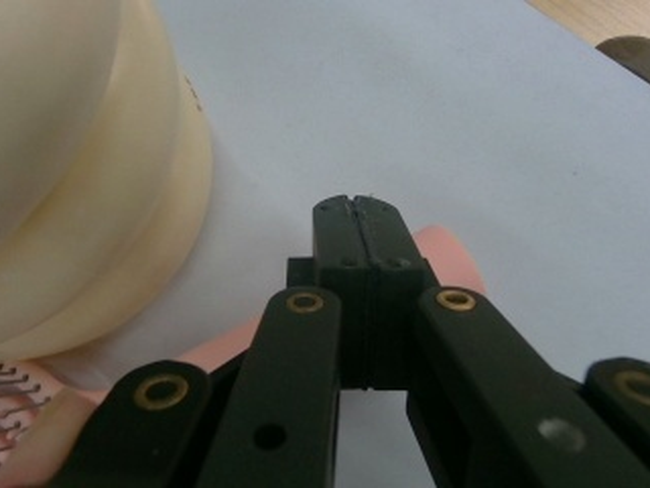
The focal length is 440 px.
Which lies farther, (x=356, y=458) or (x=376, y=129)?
(x=376, y=129)

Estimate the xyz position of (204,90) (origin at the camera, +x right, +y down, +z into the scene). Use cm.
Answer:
(-4.2, -5.3, 15.3)

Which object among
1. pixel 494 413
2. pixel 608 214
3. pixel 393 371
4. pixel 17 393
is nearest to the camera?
pixel 494 413

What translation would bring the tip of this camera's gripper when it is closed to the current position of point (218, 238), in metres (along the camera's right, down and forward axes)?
(-0.042, -0.008, 0.028)

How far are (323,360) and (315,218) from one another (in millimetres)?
47

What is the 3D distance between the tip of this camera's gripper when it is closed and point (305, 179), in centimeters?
4.6

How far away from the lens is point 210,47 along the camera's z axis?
0.512 feet

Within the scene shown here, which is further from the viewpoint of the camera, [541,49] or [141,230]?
[541,49]

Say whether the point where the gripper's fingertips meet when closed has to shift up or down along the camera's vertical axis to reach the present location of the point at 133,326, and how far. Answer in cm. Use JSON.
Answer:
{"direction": "down", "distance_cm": 1.9}

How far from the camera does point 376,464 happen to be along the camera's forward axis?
12.7 cm

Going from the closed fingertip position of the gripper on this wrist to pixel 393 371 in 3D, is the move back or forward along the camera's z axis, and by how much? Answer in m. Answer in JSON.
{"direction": "back", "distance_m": 0.025}

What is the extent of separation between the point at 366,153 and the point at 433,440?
0.10 m

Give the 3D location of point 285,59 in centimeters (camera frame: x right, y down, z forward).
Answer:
(-1.4, -6.5, 15.6)

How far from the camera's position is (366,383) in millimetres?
89

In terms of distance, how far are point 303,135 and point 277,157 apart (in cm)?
1.2

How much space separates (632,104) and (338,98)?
10.5cm

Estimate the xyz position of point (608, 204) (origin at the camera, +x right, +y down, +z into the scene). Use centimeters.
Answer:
(9.5, -1.3, 14.8)

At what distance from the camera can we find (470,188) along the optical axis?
148 millimetres

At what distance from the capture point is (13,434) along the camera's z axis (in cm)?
11.9

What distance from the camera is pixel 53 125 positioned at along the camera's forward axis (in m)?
0.06

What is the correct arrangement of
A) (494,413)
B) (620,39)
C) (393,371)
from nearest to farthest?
(494,413)
(393,371)
(620,39)

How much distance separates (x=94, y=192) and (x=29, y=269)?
2.0cm

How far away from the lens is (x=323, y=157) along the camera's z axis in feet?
0.49

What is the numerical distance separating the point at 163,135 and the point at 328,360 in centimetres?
5.5

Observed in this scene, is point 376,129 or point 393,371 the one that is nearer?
point 393,371

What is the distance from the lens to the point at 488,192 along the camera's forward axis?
148mm

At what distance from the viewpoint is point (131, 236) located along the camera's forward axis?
94mm
